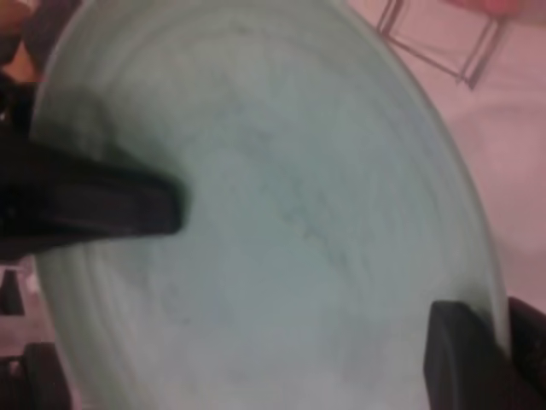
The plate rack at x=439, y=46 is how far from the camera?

33.4 centimetres

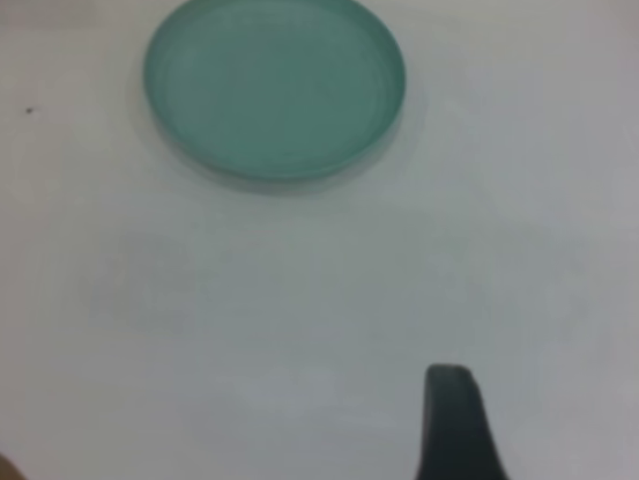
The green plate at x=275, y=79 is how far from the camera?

56.6 centimetres

